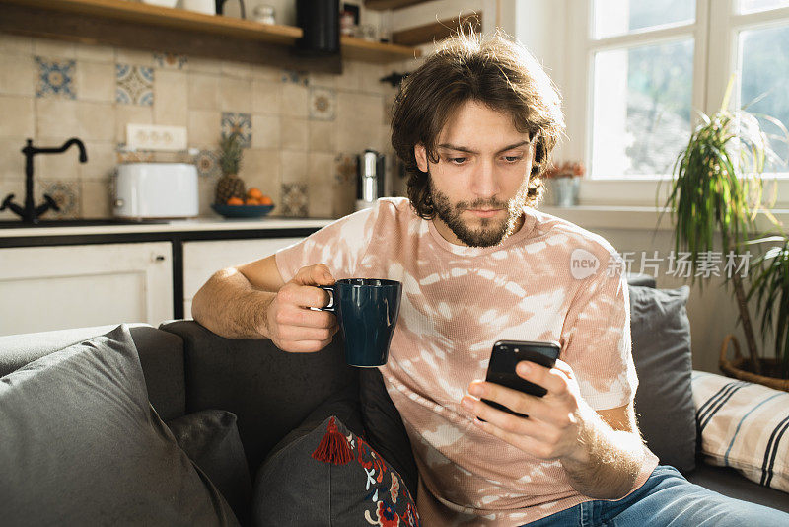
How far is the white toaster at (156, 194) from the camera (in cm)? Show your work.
Endpoints: (115, 190), (199, 190)
Actual span: about 34.8 cm
Span in pixels = 199 - 115 = 84 px
Focal length: about 710 px
Depth = focal length * actual span / span in pixels = 710 * 34.8 / 84 = 294.1 cm
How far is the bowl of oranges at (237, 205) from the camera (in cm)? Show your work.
Endpoints: (222, 217), (269, 197)
Actual span: about 23.3 cm
Span in pixels = sqrt((269 - 222)^2 + (217 - 197)^2) = 51 px
Depth = focal length * actual span / span in pixels = 710 * 23.3 / 51 = 324.4 cm
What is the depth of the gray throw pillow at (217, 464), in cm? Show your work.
Endpoints: (169, 422), (248, 525)
Actual span: about 21.2 cm
Span in pixels = sqrt((248 - 169)^2 + (525 - 422)^2) = 130 px
Depth = focal length * actual span / span in pixels = 710 * 21.2 / 130 = 115.8 cm
